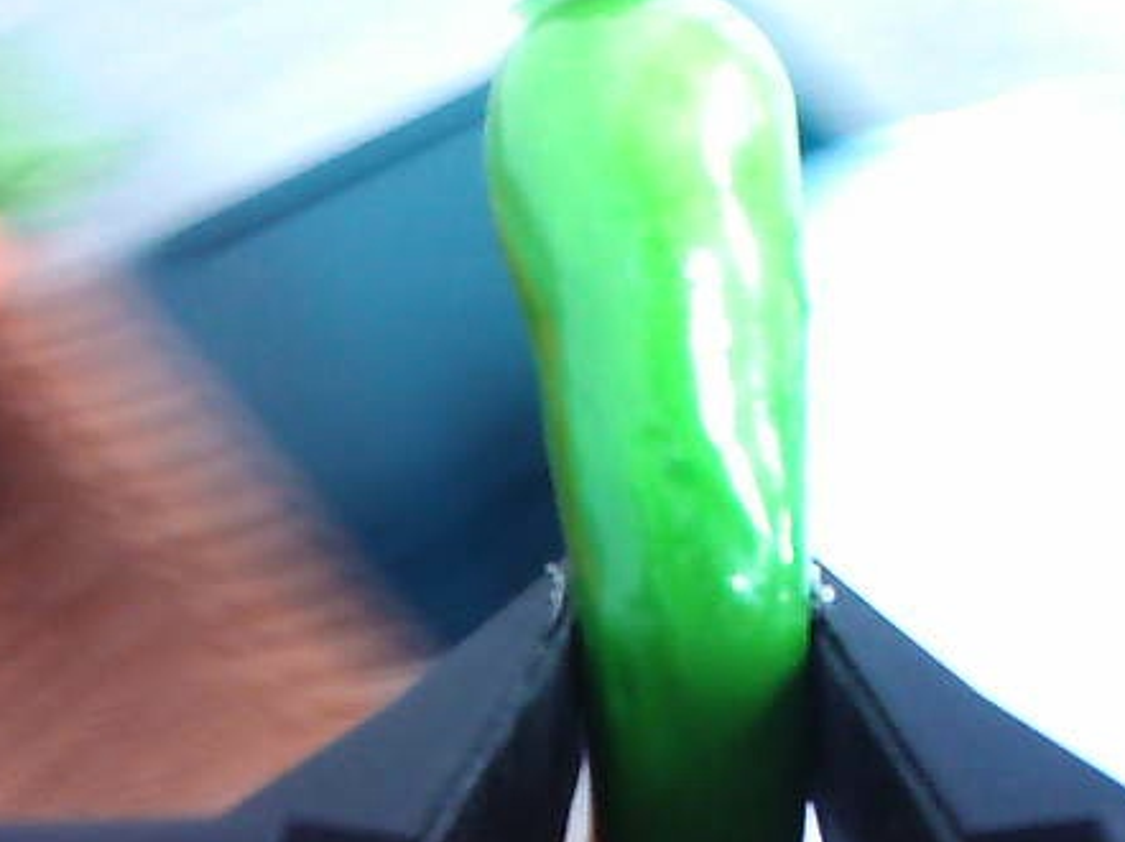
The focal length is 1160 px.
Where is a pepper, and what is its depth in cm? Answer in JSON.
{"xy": [646, 154], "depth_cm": 10.8}
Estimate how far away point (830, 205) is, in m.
0.45
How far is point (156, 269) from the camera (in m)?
0.36
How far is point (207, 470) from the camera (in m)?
0.29
